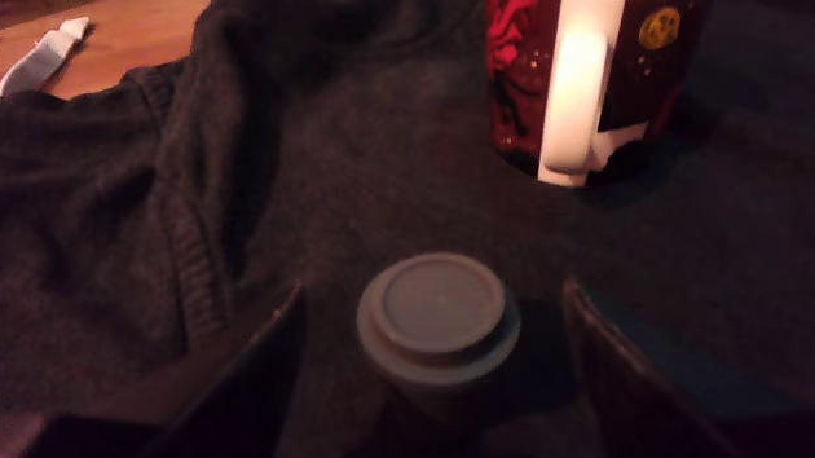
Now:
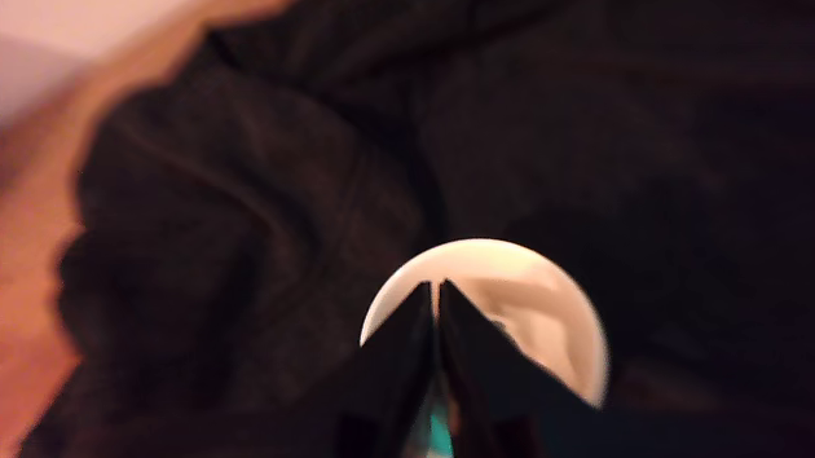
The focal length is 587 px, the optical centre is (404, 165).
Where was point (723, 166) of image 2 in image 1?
out of view
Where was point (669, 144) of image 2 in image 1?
[791, 23]
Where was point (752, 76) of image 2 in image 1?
out of view
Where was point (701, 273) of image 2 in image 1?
[812, 91]
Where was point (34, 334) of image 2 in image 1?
[159, 30]
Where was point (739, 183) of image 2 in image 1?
out of view
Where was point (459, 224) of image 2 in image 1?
hidden
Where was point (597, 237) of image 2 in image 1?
[704, 57]
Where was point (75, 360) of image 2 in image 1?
[188, 47]
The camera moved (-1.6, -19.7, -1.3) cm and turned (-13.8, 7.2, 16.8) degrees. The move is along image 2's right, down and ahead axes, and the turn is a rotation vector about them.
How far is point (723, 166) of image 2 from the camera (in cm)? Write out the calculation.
Same point in image 1: out of view, so can't triangulate
Depth ≈ 31.4 cm
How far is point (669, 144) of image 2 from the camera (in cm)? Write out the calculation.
Same point in image 1: (791, 23)
Lens distortion: small
With the camera's turn undone = (791, 23) rotated by (13.8, -7.2, -16.8) degrees = (651, -226)
Disparity in y = -226 - 144 = -370 px
Pixels from centre = -226 - 165 = -391 px
Depth = (focal length · move down - pixels from centre · move ahead) / disparity = (587 · (-19.7) - (-391) · (-1.3)) / (-370) = (-11563.9 - 508.3) / (-370) = -12072.2 / (-370) = 32.6 cm
